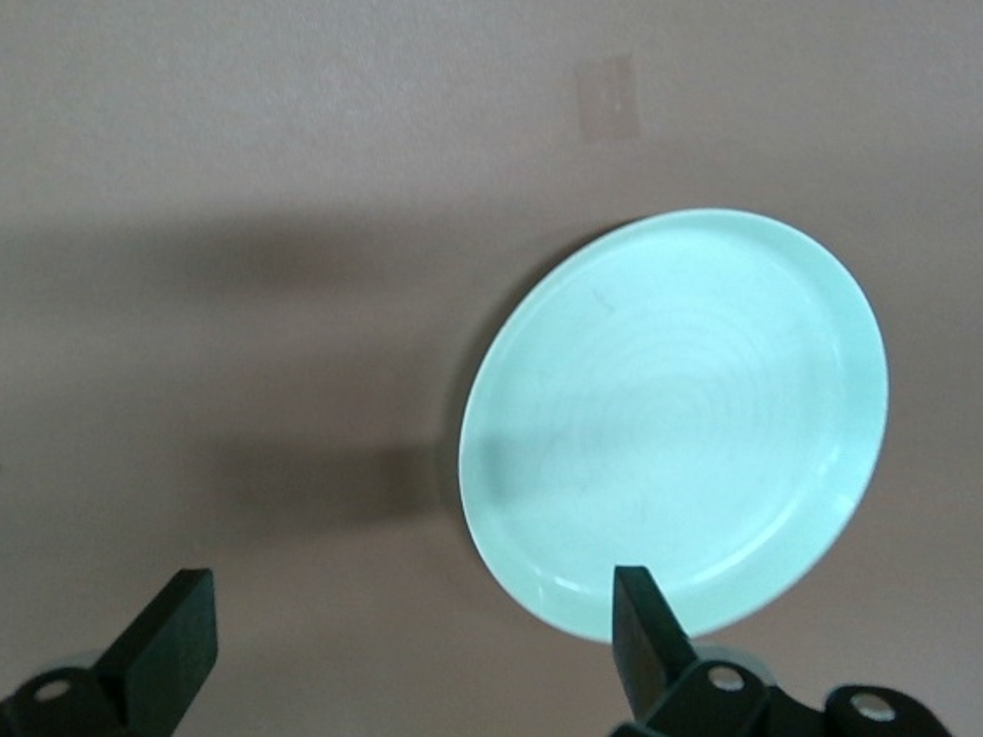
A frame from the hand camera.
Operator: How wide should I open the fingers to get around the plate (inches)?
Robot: 7.2
